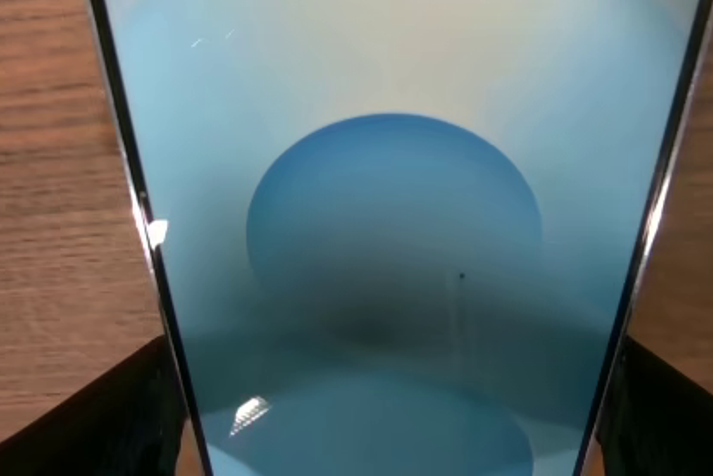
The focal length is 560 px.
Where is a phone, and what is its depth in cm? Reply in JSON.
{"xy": [400, 45], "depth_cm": 6.4}
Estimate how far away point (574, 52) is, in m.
0.064
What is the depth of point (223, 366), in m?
0.085
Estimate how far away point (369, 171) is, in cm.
7.1
